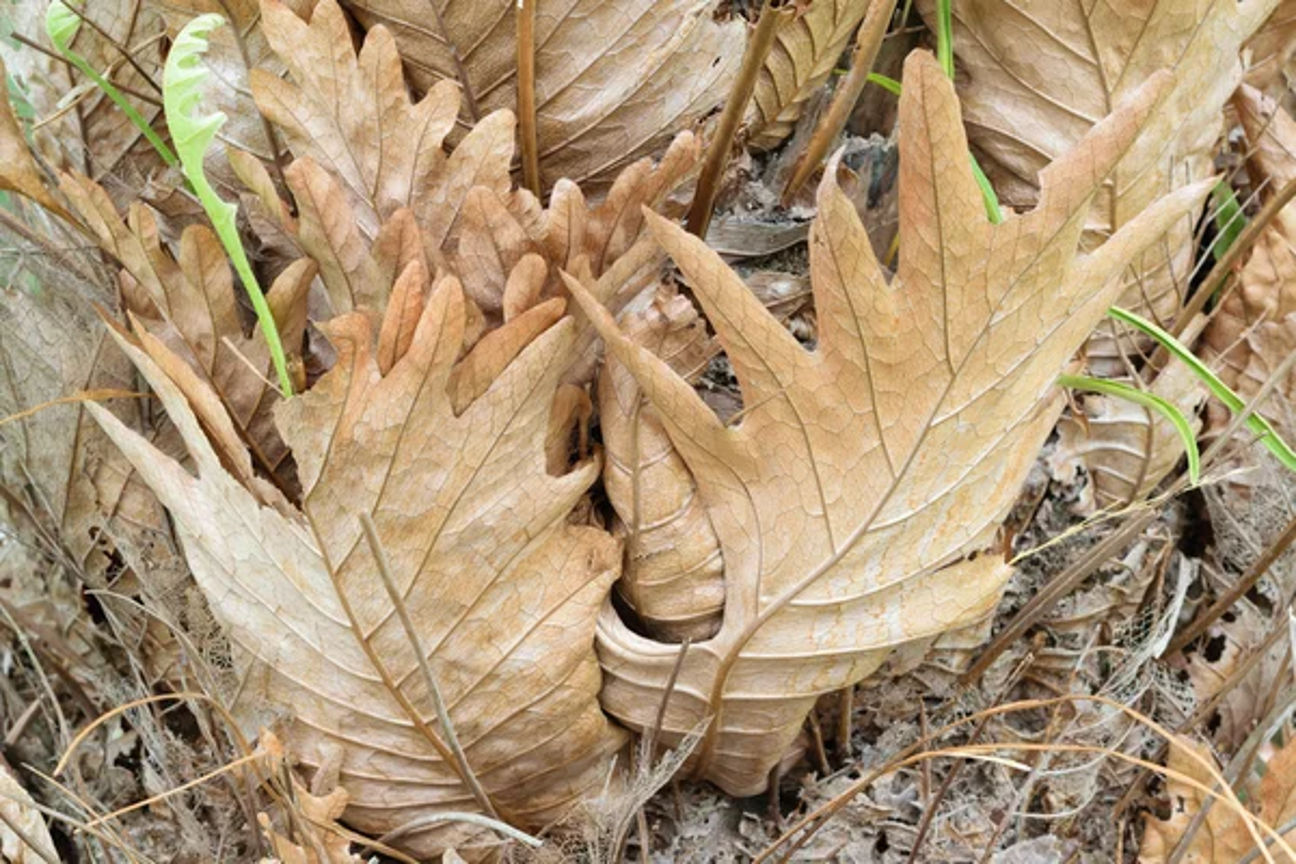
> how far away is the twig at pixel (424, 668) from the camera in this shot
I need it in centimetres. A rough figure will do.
64
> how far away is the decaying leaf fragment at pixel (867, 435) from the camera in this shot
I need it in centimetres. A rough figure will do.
64
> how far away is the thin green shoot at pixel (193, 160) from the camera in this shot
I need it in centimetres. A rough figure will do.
59
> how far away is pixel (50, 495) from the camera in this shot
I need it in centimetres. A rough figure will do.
77
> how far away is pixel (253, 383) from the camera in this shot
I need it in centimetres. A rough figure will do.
69
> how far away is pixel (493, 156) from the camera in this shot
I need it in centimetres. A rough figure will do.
65
